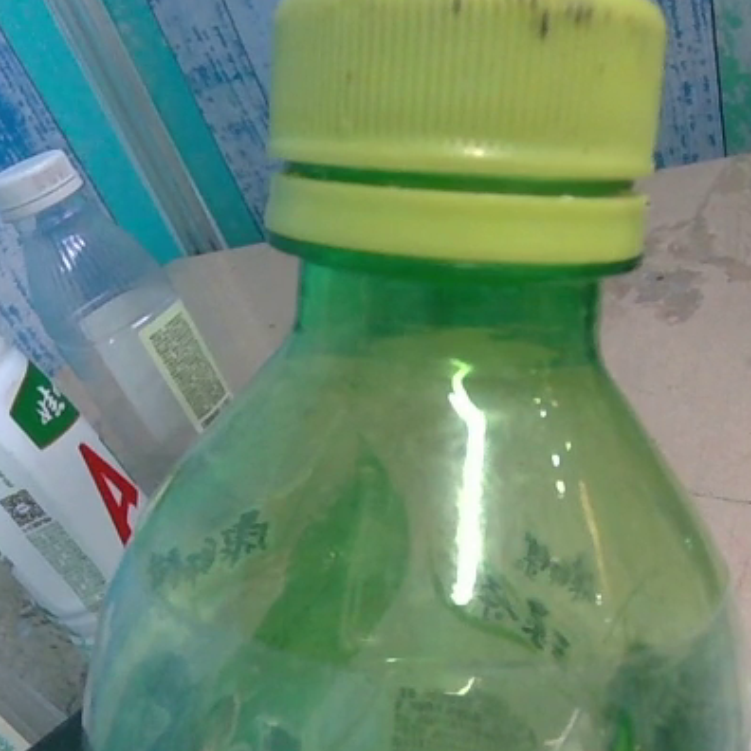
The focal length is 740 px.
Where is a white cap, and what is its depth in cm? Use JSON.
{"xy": [40, 183], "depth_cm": 32.8}
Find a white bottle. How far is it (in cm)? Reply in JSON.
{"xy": [2, 444], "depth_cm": 26.4}
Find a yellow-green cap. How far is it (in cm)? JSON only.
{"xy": [516, 84], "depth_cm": 4.5}
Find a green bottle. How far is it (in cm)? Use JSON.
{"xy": [420, 640], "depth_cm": 5.0}
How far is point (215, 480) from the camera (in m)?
0.067
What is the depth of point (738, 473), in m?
0.323
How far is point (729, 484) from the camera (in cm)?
31.9
